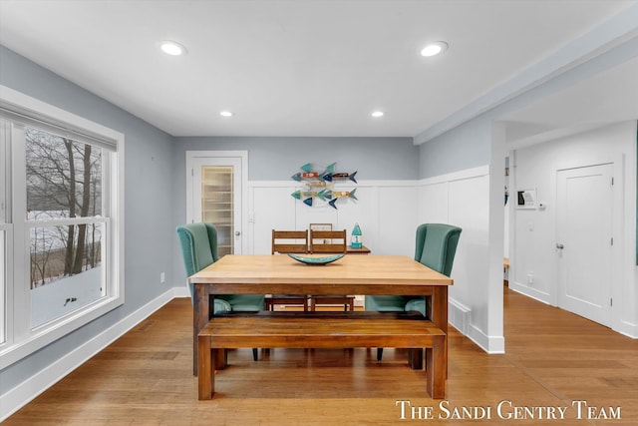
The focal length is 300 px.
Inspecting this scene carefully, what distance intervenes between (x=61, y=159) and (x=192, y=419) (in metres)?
2.24

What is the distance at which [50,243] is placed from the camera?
7.59 feet

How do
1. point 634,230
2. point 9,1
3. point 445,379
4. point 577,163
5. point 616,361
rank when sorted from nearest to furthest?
point 9,1, point 445,379, point 616,361, point 634,230, point 577,163

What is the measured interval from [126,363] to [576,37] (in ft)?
12.8

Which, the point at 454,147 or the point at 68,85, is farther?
the point at 454,147

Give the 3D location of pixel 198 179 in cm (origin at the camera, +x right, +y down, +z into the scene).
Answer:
(-171, -48, 428)

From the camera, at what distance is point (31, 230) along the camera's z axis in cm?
212

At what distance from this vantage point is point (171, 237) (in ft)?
13.8

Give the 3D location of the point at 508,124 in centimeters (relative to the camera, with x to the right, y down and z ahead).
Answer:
(172, -81, 273)

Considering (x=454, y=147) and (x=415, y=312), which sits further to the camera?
(x=454, y=147)

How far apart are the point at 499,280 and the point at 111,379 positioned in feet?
10.7

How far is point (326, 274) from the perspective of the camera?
2.13 m

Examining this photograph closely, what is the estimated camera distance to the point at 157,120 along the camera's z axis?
347 centimetres

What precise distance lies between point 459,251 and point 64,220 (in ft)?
12.0

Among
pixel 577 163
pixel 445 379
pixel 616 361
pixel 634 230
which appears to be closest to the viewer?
pixel 445 379

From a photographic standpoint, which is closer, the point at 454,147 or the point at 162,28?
the point at 162,28

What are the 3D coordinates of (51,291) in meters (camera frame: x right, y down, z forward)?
(-2.08, 0.61, 2.33)

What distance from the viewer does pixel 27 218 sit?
207cm

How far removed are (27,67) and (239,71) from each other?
1378 millimetres

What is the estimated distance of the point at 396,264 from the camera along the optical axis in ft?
8.26

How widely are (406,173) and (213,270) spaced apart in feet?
10.2

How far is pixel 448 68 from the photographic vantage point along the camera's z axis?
2160 millimetres

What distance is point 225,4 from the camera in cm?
148
